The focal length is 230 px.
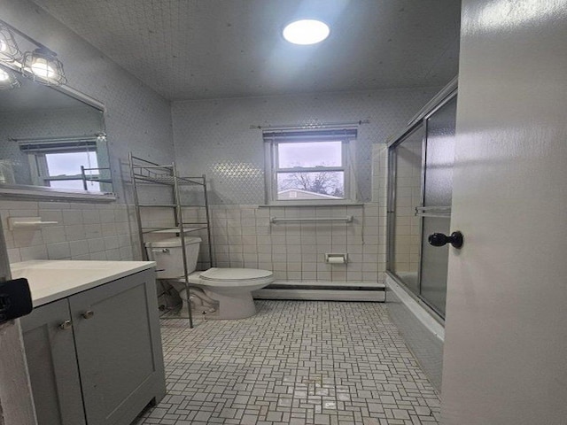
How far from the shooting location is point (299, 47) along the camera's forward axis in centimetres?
159

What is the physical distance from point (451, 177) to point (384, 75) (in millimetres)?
1108

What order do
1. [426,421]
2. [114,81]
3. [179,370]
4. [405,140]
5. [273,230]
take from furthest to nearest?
1. [273,230]
2. [405,140]
3. [114,81]
4. [179,370]
5. [426,421]

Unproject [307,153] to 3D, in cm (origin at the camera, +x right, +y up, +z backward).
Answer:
(25, 60, -238)

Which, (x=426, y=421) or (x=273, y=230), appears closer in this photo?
(x=426, y=421)

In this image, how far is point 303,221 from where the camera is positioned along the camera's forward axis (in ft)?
7.70

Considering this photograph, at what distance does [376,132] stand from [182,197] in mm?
2045

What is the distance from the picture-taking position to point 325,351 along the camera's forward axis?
5.02 ft

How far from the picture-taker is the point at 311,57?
1.69 m

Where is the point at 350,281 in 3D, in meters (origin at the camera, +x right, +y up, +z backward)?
(0.67, -0.69, -2.34)

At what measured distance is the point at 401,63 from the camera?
179 centimetres

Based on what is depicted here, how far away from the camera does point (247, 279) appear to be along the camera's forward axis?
192 centimetres

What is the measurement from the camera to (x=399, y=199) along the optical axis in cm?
220

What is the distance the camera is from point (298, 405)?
3.68 ft

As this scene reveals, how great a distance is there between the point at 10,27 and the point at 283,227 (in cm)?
207

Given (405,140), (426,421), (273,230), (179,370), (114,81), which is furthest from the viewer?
(273,230)

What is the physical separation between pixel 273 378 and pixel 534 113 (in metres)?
1.50

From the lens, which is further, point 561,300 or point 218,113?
point 218,113

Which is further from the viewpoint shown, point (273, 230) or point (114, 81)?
point (273, 230)

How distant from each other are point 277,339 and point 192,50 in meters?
2.11

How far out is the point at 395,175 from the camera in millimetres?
2176

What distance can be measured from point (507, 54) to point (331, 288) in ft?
6.96

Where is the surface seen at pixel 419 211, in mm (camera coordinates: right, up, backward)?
(914, 9, -1575)
